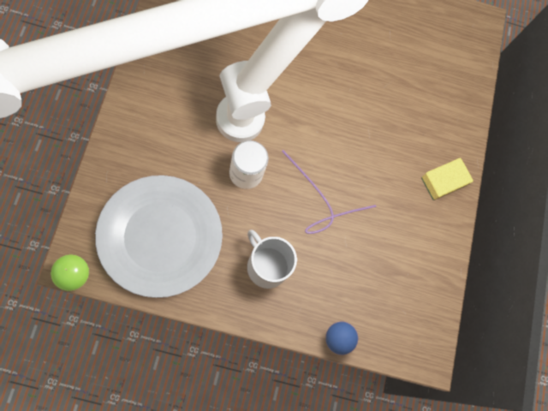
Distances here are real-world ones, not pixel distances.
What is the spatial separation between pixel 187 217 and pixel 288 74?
0.420 m

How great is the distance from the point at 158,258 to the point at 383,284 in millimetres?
485

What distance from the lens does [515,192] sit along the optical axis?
1.378 m

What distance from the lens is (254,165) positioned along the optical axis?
3.958 ft

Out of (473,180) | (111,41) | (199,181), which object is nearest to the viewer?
(111,41)

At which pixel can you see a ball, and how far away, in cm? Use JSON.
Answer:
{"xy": [342, 338], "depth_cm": 118.1}

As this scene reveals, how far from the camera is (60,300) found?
73.71 inches

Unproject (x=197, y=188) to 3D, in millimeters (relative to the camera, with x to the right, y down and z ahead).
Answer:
(-164, -36, 1271)

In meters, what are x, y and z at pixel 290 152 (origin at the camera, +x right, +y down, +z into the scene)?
(0.038, -0.119, 1.343)

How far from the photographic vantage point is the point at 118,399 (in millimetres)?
1818

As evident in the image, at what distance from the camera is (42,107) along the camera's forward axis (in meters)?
2.032

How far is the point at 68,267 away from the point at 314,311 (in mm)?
508

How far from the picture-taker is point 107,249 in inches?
47.95

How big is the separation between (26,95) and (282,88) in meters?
1.094

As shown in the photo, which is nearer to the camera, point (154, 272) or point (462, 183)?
point (154, 272)

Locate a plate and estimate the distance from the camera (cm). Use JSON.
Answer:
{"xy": [158, 236], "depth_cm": 124.9}

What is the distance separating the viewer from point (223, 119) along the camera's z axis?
4.283 ft

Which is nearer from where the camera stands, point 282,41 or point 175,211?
point 282,41

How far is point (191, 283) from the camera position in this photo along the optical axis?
47.93 inches
